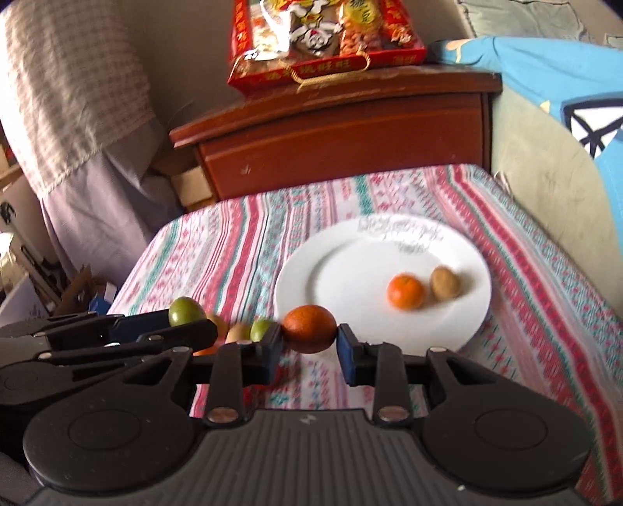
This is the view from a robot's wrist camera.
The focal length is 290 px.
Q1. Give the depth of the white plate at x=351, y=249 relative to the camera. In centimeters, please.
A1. 32.0 cm.

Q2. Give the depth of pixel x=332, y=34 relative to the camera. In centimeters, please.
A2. 42.2 cm.

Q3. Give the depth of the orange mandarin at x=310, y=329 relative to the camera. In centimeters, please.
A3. 13.6 cm.

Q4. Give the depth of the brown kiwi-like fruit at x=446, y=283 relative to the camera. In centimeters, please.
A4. 22.5 cm.

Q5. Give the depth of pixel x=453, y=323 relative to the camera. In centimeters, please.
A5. 21.2 cm.

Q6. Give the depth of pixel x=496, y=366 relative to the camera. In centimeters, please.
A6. 17.8 cm.

